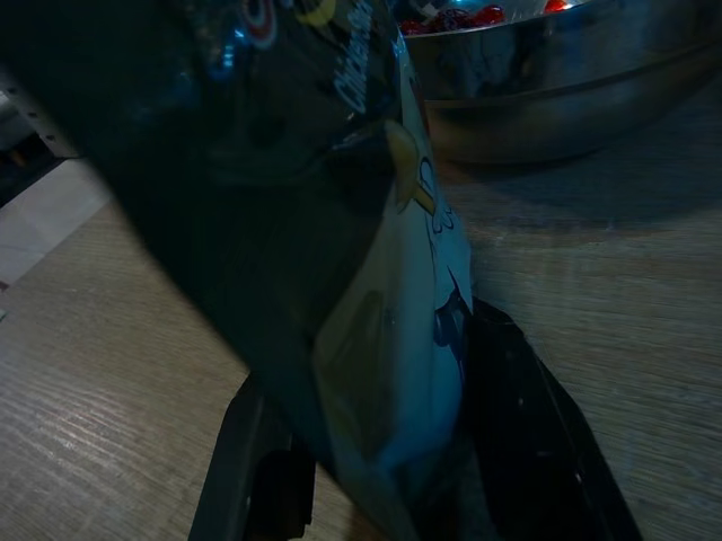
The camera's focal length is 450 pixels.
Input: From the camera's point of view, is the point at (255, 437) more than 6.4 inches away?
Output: No
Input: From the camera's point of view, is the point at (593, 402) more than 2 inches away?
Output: Yes
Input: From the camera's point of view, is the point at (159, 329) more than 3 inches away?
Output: Yes
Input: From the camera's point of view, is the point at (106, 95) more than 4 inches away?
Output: No
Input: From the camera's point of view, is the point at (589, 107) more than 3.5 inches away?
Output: Yes
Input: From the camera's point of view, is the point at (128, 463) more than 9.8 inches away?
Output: No
